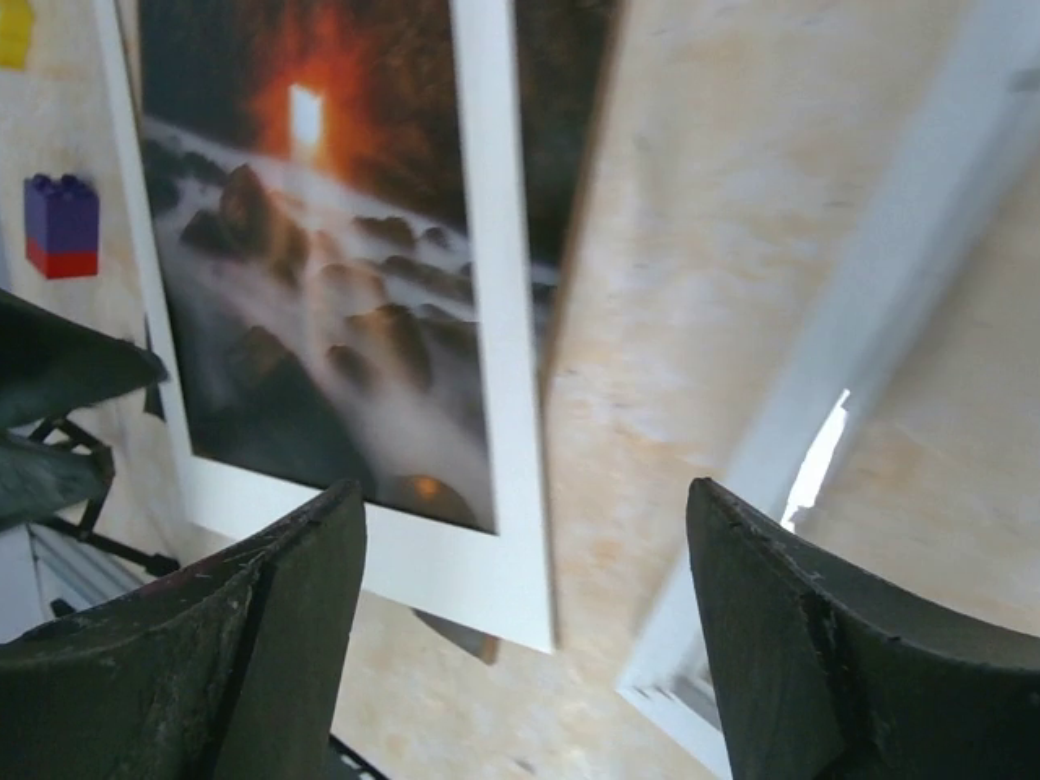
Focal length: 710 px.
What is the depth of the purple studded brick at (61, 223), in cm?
44.4
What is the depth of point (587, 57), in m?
0.23
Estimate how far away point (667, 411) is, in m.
0.24
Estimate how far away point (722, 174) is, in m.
0.21
